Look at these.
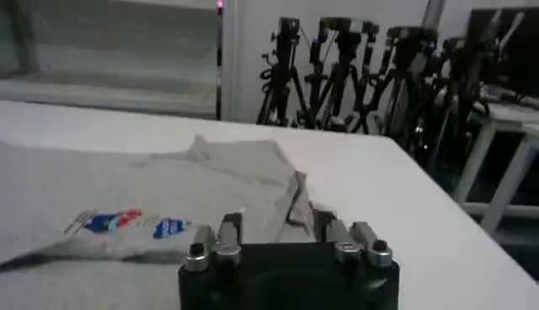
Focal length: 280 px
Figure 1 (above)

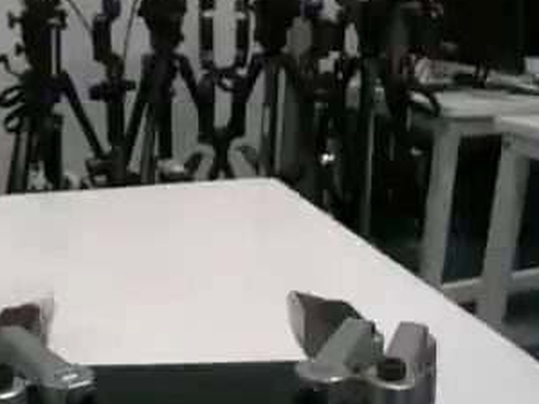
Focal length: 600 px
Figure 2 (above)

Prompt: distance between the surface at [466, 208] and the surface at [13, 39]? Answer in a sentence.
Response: As the crow flies, the surface at [466, 208] to the surface at [13, 39] is 139 centimeters.

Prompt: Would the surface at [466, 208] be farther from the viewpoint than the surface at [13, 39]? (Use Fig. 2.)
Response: yes

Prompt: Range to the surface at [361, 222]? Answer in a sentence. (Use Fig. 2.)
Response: The picture puts the surface at [361, 222] at a depth of 145 centimeters.

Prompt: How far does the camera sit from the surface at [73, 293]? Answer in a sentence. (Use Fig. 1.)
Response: The range from the camera to the surface at [73, 293] is 25 centimeters.

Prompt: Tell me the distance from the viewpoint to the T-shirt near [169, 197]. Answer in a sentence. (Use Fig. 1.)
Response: In camera coordinates, the T-shirt near [169, 197] has a depth of 39 centimeters.

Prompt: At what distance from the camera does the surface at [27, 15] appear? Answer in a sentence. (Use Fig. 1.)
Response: The camera is separated from the surface at [27, 15] by 123 centimeters.

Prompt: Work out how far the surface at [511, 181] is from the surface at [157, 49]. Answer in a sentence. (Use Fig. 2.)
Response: The straight-line distance between the surface at [511, 181] and the surface at [157, 49] is 76 centimeters.

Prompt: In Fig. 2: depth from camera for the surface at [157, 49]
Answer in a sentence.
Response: From the lens, the surface at [157, 49] is about 126 centimeters away.

